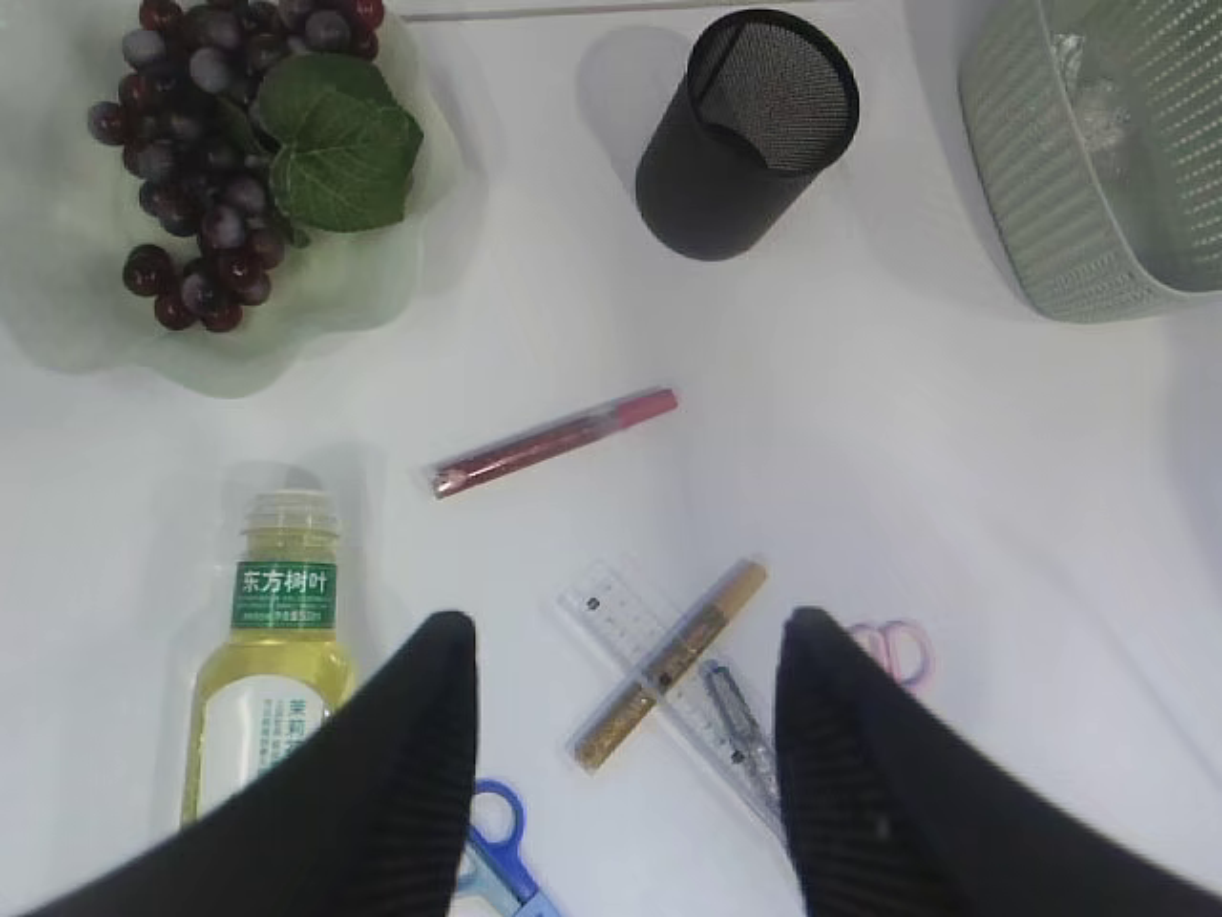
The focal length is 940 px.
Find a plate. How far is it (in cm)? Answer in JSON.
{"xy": [73, 218], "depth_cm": 44.2}
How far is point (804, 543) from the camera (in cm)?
49.6
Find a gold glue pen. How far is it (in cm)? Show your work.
Position in the image: (669, 663)
Opposite edges: (577, 762), (758, 564)
Size in the image = √((758 − 577)² + (762 − 564)²) = 268 px
True size ≈ 13.1 cm
Distance from the camera = focal length × true size ÷ size in the image = 940 × 13.1 ÷ 268 = 45.9 cm
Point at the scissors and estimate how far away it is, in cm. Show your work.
Position in the image: (888, 644)
Opposite edges: (879, 625), (929, 675)
Size in the image = √((929 − 879)² + (675 − 625)²) = 71 px
True size ≈ 3.7 cm
Distance from the camera = focal length × true size ÷ size in the image = 940 × 3.7 ÷ 71 = 49.0 cm
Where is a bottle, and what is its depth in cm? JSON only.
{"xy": [281, 673], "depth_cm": 36.9}
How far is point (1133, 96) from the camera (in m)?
0.60
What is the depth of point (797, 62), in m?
0.46
